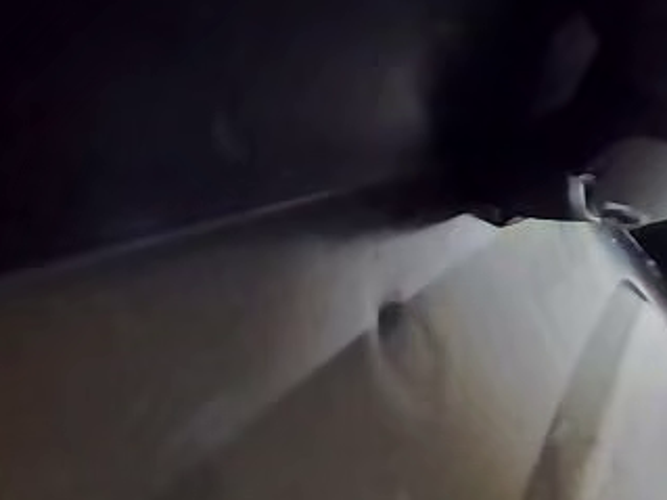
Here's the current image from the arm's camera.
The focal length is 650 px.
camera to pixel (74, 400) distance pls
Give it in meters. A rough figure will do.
Looks like 0.06 m.
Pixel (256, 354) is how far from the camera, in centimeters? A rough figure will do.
8 cm or so.
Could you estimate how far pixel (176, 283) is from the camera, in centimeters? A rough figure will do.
I'd estimate 8 cm.
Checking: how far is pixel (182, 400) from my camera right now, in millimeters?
Approximately 70 mm.
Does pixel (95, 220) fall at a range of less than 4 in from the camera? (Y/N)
Y
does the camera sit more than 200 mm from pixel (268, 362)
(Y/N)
N
